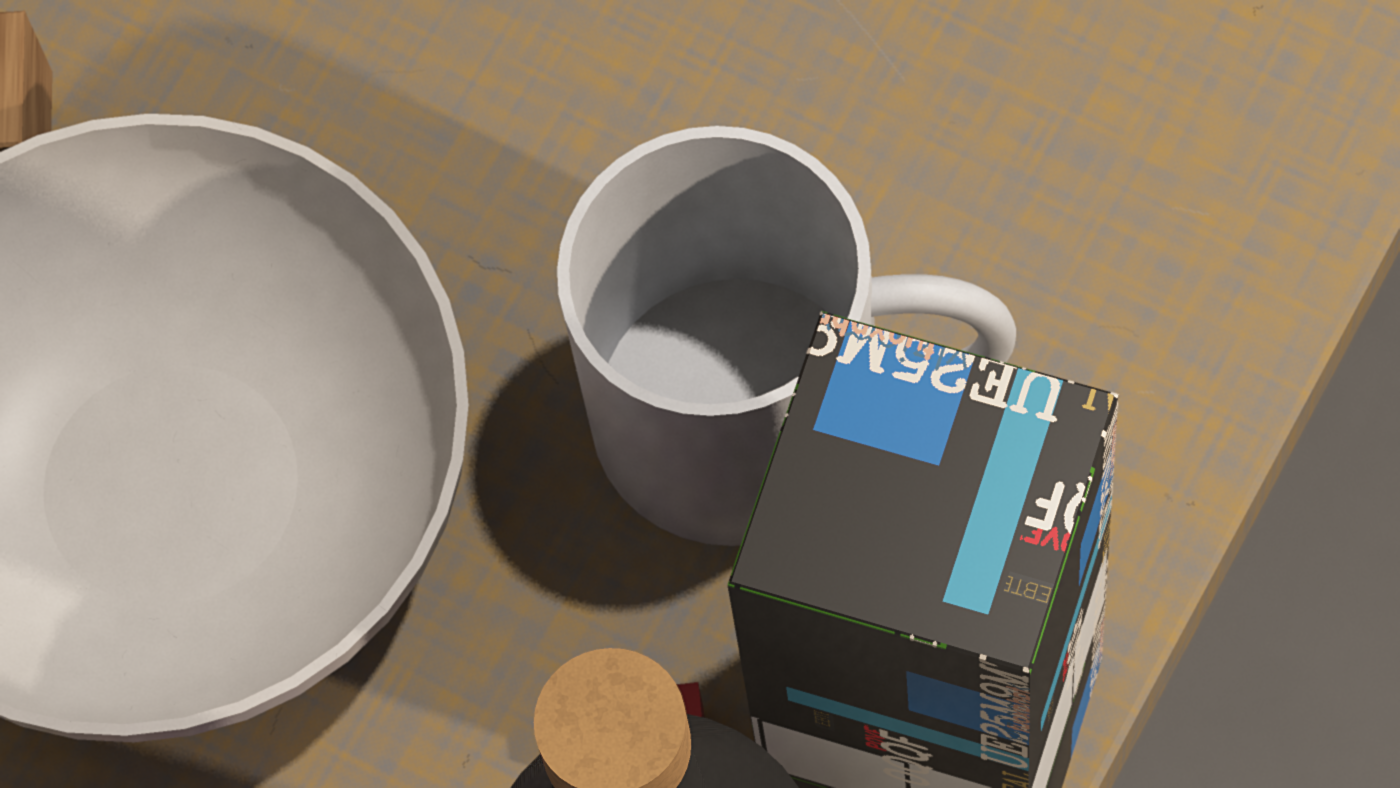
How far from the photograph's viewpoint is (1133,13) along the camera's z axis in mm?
1276

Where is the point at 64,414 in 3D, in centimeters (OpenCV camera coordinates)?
(-17.4, 0.6, 124.7)

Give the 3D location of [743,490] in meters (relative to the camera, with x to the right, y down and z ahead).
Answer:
(0.011, 0.025, 1.186)

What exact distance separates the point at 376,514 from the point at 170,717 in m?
0.081

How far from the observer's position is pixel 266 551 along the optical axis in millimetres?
1229

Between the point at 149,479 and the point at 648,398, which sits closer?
the point at 648,398

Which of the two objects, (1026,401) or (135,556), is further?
(135,556)

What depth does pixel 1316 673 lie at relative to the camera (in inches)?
81.91

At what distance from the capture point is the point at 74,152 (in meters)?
1.228

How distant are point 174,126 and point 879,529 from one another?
0.291 metres

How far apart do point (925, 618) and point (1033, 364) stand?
241 mm

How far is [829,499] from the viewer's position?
1.021m

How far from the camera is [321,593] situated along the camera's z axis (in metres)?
1.217

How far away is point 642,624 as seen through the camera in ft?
4.000

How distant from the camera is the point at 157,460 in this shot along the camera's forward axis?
1241mm

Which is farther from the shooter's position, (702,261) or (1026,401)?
(702,261)

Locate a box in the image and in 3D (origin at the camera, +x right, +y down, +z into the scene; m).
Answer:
[926,567], at (0.050, 0.039, 1.013)

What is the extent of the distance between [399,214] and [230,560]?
11.1cm
